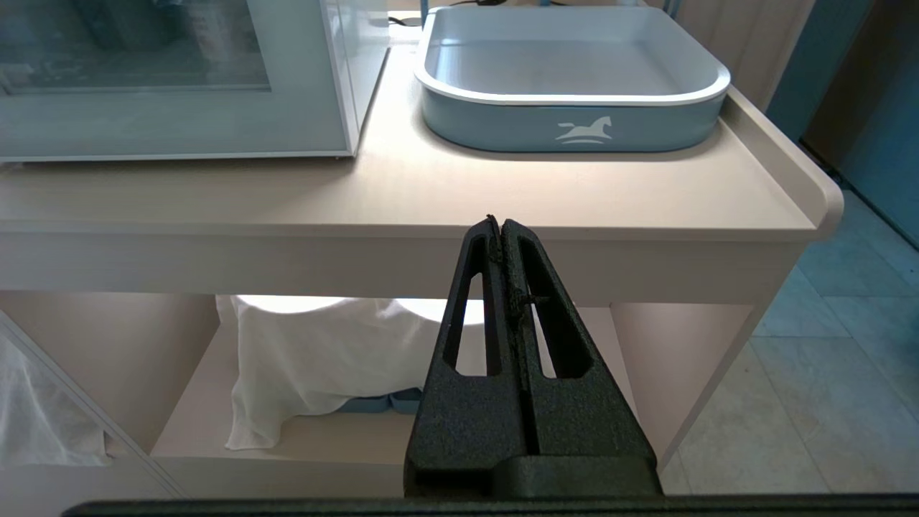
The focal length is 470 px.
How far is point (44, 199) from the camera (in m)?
0.43
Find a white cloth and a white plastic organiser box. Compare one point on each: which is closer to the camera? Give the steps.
White cloth: pixel (49, 433), depth: about 74.4 cm
White plastic organiser box: pixel (553, 80), depth: about 63.3 cm
Comparison: 63.3 < 74.4
Closer to the camera: white plastic organiser box
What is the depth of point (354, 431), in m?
0.78
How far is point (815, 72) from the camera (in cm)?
193.2
